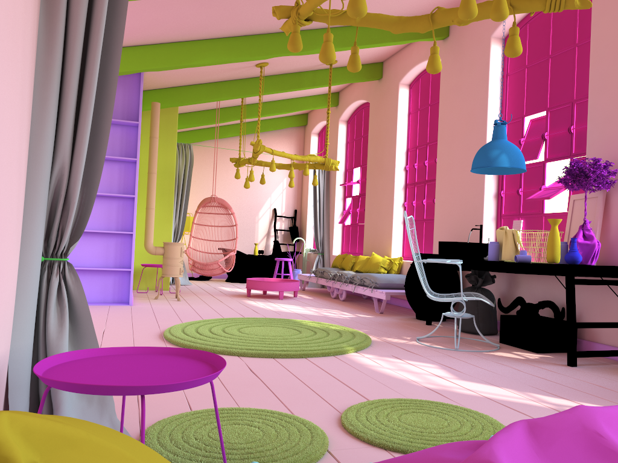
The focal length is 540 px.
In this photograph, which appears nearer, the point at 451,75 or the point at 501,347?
the point at 501,347

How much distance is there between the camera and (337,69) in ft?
29.6

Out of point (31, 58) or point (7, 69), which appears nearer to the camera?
point (7, 69)

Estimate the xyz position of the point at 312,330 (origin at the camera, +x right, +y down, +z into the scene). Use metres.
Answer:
(0.03, 0.90, 5.19)

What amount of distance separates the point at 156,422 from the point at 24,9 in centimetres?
180

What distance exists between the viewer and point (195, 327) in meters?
5.02

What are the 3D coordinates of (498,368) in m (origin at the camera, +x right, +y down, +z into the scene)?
(1.44, 1.00, 4.07)

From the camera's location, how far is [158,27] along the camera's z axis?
564cm

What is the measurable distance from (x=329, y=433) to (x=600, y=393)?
2.02 meters

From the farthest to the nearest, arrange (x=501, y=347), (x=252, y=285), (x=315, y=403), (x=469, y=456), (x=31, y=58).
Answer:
(x=252, y=285), (x=501, y=347), (x=315, y=403), (x=31, y=58), (x=469, y=456)

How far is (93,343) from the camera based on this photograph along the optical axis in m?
2.37

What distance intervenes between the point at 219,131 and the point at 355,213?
158 inches

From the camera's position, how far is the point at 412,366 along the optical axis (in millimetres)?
3997

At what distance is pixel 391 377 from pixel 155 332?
2390 mm

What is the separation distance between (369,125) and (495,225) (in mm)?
3870

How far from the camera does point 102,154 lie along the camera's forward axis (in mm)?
2455

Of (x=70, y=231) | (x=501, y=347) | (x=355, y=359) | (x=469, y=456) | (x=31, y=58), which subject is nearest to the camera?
(x=469, y=456)

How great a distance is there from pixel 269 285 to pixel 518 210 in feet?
12.7

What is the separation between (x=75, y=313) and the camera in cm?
238

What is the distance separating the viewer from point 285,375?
3.54 metres

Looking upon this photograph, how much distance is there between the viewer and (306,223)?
42.1ft

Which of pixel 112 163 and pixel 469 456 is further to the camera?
pixel 112 163

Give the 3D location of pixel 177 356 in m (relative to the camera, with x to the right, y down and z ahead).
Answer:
(-0.49, 0.45, 2.01)
